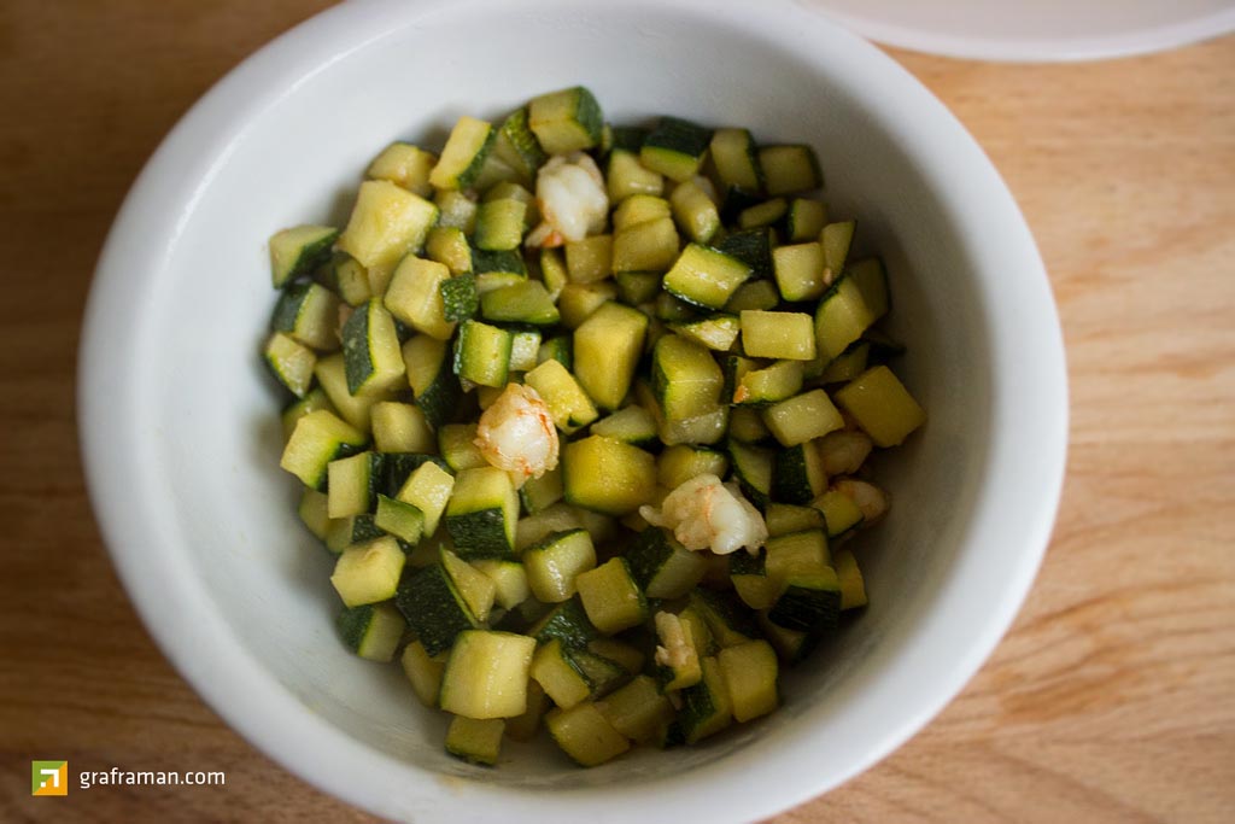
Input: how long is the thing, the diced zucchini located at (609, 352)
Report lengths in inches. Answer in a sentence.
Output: It comes to about 0.7 inches.
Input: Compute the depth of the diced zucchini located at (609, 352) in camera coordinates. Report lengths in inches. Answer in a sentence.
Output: The depth is 10.2 inches.
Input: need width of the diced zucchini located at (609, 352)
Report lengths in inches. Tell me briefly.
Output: Roughly 0.5 inches.
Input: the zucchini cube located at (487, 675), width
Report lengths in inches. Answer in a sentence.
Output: I'd estimate 0.6 inches.
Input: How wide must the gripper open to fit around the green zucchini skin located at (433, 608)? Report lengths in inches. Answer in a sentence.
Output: My estimate is 0.5 inches.
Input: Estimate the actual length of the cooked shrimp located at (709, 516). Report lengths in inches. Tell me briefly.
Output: Somewhere around 0.8 inches.
